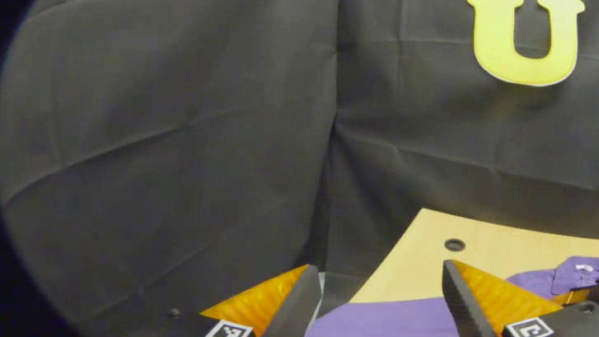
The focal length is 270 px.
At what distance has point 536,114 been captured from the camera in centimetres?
48.9

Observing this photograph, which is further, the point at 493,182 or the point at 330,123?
the point at 330,123

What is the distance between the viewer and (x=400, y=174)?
0.89 m

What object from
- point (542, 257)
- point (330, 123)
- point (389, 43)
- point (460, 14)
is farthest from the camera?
point (330, 123)

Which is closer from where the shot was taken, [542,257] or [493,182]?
[542,257]

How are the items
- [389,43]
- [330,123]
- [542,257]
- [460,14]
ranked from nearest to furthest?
[542,257] → [460,14] → [389,43] → [330,123]

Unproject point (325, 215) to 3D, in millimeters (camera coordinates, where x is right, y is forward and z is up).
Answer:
(112, 1182, -242)

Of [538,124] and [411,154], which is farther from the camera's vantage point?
[411,154]

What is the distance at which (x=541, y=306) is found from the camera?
0.06 metres

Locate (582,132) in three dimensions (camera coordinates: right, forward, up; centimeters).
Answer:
(74.0, 39.1, 9.7)

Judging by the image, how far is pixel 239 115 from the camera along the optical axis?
2.579 feet

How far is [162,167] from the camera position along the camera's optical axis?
2.121 feet

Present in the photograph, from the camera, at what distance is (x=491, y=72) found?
1.854 feet

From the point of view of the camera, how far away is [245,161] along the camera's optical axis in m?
0.84

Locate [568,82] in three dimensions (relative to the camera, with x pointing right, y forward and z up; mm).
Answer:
(698, 387, 259)

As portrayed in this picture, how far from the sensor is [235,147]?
0.80 m

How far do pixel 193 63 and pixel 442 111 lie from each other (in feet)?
2.51

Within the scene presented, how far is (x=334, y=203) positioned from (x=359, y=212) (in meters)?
0.14

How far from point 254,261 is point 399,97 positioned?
84.1 centimetres

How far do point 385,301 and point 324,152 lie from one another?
0.74 metres

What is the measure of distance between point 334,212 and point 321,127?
0.45 m

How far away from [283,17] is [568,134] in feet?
3.33

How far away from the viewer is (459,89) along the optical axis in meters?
0.65
